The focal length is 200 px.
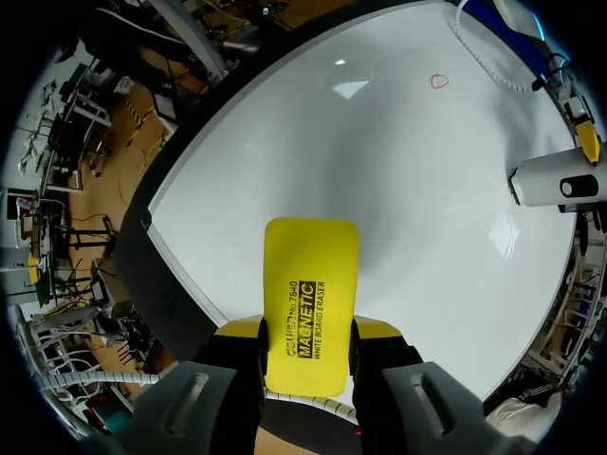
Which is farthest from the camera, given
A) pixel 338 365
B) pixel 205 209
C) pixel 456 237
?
pixel 205 209

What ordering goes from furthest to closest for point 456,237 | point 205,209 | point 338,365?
point 205,209
point 456,237
point 338,365

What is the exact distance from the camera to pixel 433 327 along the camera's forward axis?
157 millimetres

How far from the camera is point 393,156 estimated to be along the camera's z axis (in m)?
0.16

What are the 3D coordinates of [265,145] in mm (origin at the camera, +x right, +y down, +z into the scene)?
(-42, -83, 177)

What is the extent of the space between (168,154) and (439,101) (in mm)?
336

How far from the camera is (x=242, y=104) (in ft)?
0.59

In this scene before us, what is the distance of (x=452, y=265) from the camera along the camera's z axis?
0.512 feet

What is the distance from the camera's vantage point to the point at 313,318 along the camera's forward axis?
0.285ft

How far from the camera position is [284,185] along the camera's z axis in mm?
175

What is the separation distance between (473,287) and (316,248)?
18.9 cm

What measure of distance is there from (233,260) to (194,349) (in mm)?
143

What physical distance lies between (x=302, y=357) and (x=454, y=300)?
0.17m

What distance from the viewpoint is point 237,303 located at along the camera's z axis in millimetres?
180

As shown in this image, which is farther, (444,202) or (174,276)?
(174,276)

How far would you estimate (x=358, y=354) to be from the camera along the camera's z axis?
0.07 metres

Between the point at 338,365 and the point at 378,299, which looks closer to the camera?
the point at 338,365

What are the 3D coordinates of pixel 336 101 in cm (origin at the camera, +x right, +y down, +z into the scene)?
(2.8, -13.1, 16.9)

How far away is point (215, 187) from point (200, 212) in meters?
0.03

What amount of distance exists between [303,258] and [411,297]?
13.0cm

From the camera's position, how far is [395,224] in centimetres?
16.4

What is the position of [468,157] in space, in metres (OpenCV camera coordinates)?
(0.171, -0.080, 0.153)

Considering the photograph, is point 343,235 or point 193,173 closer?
point 343,235
